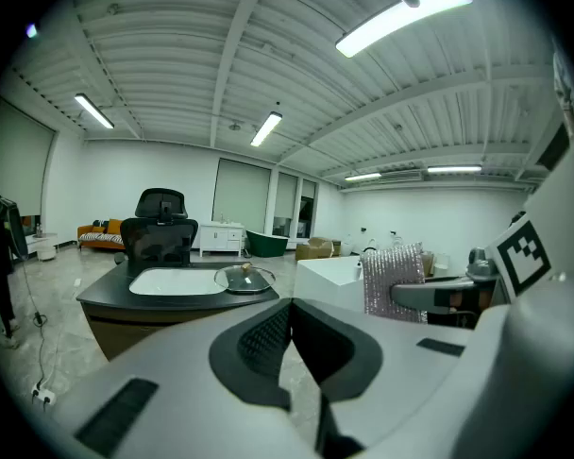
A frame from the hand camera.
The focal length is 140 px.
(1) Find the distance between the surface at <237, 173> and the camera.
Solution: approx. 366 cm
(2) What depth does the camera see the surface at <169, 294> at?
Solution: approx. 44 cm
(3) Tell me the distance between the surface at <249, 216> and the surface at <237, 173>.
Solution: approx. 126 cm
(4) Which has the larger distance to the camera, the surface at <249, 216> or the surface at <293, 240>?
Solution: the surface at <293, 240>
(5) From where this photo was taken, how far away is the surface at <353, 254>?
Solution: approx. 505 cm
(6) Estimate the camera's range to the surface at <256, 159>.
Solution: approx. 383 cm
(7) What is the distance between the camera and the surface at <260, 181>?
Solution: approx. 404 cm
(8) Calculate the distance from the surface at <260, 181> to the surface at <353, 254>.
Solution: approx. 419 cm
